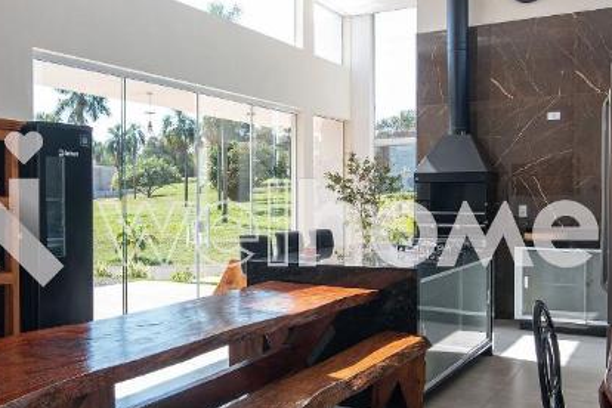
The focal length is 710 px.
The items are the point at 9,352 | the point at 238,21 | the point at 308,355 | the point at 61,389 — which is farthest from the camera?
the point at 238,21

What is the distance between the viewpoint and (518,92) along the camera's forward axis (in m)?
7.33

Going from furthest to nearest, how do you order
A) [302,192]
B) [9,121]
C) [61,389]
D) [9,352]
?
[302,192] → [9,121] → [9,352] → [61,389]

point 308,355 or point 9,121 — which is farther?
point 9,121

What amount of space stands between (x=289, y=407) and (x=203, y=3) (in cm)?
537

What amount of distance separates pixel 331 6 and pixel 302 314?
709 cm

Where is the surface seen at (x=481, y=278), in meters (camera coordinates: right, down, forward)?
(1.32, 0.57, 5.61)

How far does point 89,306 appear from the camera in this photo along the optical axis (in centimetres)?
464

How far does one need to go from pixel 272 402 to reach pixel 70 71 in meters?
3.72

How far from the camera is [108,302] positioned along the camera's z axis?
585cm

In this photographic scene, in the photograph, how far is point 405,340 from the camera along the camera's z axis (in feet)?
12.4

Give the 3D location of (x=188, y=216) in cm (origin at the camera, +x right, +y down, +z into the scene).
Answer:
(-117, 13, 693)

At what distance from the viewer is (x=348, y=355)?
11.4 feet

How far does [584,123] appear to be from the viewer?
7.02 meters

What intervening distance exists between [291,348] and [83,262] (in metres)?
1.91

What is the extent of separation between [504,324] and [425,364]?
127 inches

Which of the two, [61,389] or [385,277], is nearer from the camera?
[61,389]

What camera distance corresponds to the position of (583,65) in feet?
23.2

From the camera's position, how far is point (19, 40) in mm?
4746

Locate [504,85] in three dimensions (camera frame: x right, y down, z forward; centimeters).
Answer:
(197, -119, 741)

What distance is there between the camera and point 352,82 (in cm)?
984

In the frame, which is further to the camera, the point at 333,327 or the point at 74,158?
the point at 74,158

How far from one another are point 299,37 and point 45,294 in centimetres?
526
